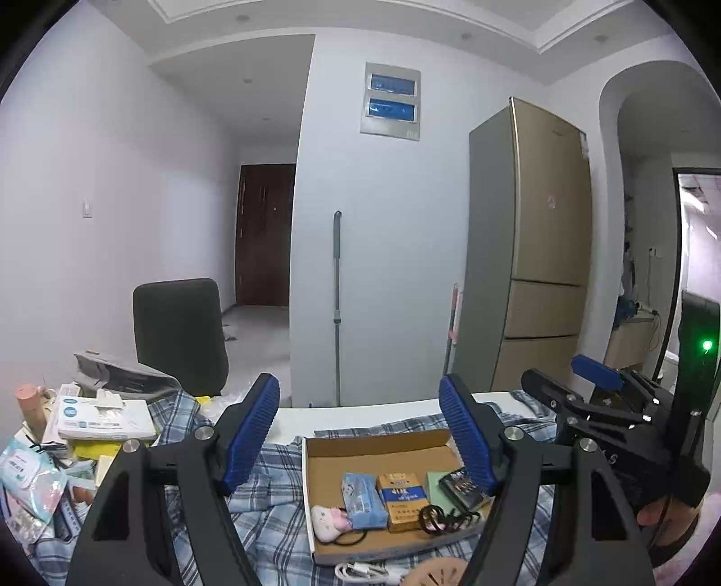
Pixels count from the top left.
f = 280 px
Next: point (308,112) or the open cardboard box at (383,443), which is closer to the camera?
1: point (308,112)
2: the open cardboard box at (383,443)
2
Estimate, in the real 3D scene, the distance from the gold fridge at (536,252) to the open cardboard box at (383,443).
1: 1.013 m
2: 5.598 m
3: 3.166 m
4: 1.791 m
1
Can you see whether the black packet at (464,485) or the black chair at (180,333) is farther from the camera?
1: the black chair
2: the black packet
1
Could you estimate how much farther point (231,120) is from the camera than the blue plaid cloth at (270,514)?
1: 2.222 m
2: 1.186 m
1
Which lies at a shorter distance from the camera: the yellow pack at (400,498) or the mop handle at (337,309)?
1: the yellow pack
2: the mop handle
1
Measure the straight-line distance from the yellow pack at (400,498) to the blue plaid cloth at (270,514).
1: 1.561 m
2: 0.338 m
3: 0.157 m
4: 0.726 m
3
